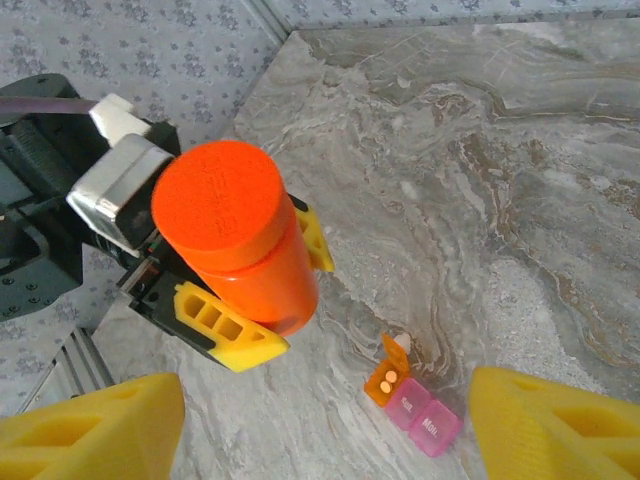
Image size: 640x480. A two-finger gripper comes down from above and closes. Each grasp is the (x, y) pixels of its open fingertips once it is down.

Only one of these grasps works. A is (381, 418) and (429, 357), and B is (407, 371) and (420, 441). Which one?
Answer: A

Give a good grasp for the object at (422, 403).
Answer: [[390, 430], [434, 377]]

